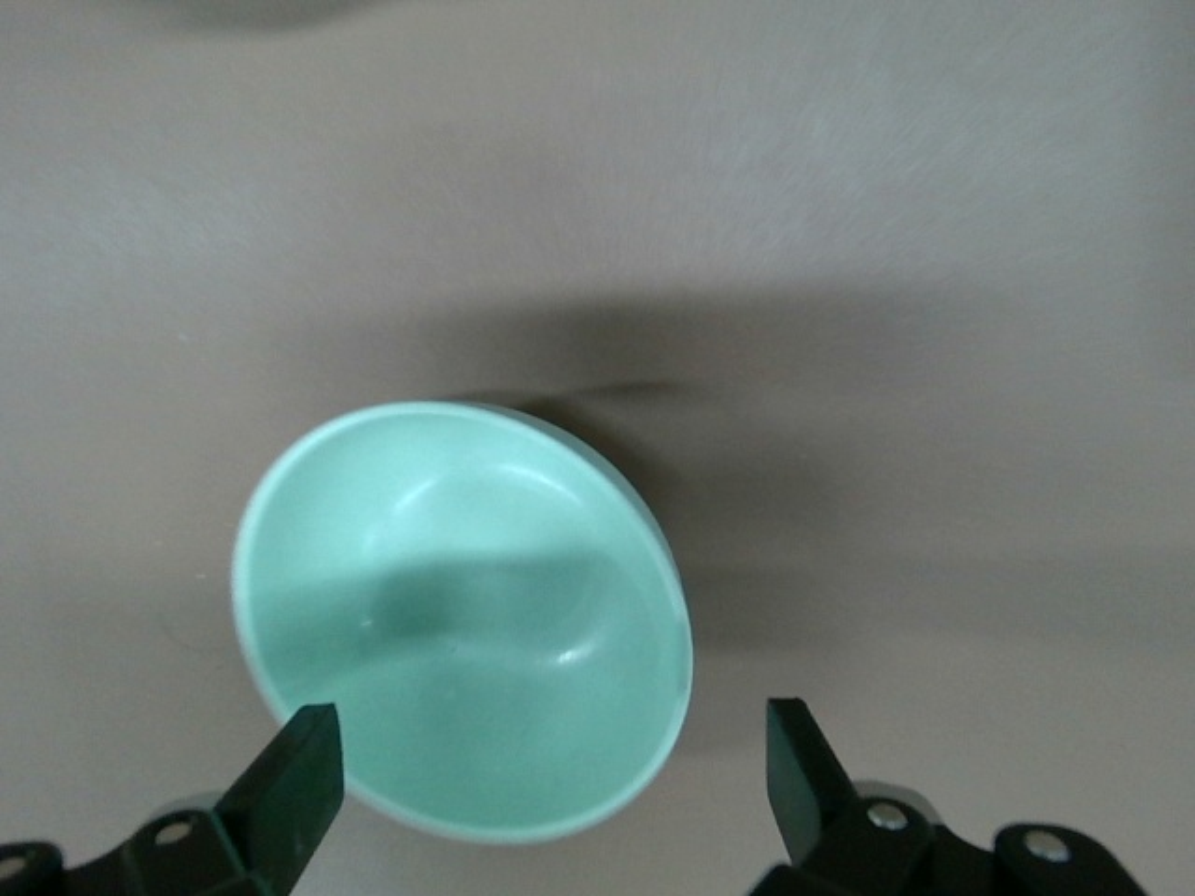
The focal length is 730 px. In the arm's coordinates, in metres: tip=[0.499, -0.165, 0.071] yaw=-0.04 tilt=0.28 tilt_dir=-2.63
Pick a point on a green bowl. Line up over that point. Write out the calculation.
Green bowl: pixel (454, 577)
Spot straight below the gripper: (617, 584)
Error right in the image ≈ -0.058 m
Error up in the image ≈ -0.004 m
Image right, in the arm's axes = (cos(yaw), sin(yaw)) = (cos(-0.04), sin(-0.04)) = (0.999, -0.040)
Image up, in the arm's axes = (-sin(yaw), cos(yaw)) = (0.040, 0.999)
Move = error right · image right + error up · image up = -0.058 · (0.999, -0.040) + (-0.004) · (0.040, 0.999) = (-0.058, -0.002) m
Goal = tip + move = (0.499, -0.165) + (-0.058, -0.002) = (0.441, -0.167) m
Length of the move = √((-0.058)² + (-0.002)²) = 0.058 m
Lined up already (within 0.02 m)? 0.058 ≥ 0.02, so no
